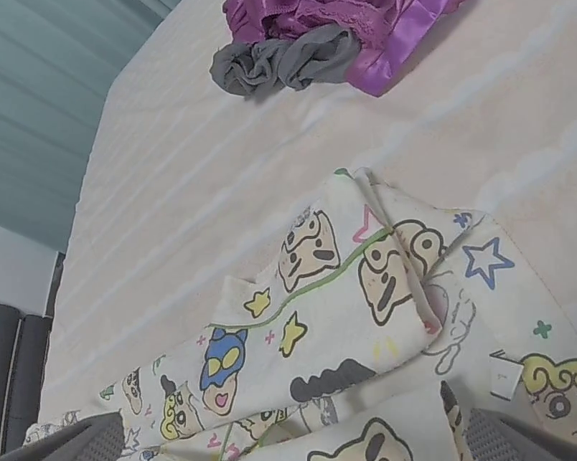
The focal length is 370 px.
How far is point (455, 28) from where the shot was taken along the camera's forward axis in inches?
9.65

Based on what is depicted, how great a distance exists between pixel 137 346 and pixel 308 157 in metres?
0.251

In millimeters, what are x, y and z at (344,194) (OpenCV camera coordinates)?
(28, -18, 185)

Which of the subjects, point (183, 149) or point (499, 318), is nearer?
point (499, 318)

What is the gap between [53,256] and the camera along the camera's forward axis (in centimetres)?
209.7

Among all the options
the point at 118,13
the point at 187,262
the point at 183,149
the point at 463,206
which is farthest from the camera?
the point at 118,13

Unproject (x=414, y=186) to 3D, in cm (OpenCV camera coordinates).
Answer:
(7.6, -2.7, 21.7)

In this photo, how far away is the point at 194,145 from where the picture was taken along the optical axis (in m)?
0.452

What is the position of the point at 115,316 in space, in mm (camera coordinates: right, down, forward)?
(-205, 102, 411)

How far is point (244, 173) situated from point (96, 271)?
328 mm

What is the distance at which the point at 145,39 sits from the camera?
141.0 centimetres

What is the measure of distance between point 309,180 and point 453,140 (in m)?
0.110

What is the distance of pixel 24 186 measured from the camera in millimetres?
1765

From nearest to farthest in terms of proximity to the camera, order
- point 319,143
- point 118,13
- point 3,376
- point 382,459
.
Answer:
1. point 382,459
2. point 319,143
3. point 118,13
4. point 3,376

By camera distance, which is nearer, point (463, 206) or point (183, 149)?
point (463, 206)

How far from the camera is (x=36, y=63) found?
1351 mm

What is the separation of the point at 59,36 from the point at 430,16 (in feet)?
5.385

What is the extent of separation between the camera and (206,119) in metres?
0.464

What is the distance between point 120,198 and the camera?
0.580m

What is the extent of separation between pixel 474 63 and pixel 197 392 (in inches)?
11.10

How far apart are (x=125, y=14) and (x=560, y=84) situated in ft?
5.279

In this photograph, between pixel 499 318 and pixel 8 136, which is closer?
pixel 499 318

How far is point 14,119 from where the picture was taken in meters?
1.496
